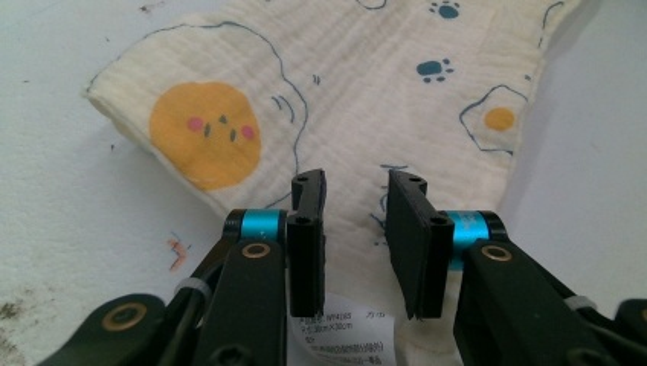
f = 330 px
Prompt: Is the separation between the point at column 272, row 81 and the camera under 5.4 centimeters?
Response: no

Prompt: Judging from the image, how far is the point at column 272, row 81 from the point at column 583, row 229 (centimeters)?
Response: 12.7 centimeters

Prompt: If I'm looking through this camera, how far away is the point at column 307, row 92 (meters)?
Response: 0.132 meters

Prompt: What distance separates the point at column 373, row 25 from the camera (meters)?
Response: 0.154 meters

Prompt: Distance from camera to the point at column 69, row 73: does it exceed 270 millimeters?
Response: no

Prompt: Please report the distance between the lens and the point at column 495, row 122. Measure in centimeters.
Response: 12.4 centimeters

